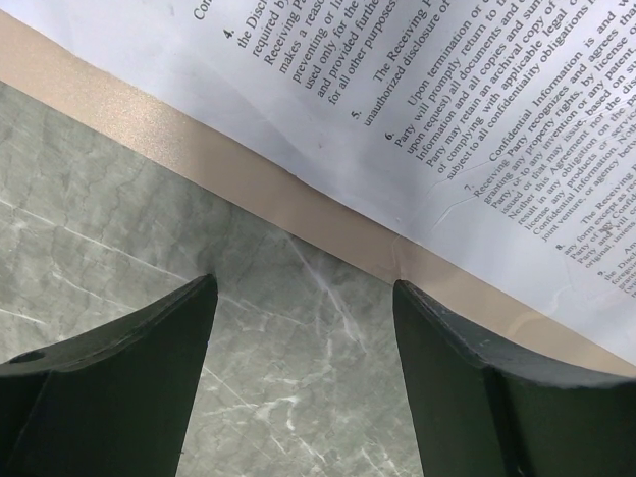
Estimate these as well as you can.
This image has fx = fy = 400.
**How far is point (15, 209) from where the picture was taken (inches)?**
5.3 inches.

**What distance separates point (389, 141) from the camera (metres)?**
0.130 metres.

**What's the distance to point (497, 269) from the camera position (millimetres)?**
157 millimetres.

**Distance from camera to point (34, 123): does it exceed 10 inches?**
No.

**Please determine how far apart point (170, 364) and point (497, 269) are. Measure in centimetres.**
12.3 centimetres.

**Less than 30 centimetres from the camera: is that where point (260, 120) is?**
Yes.

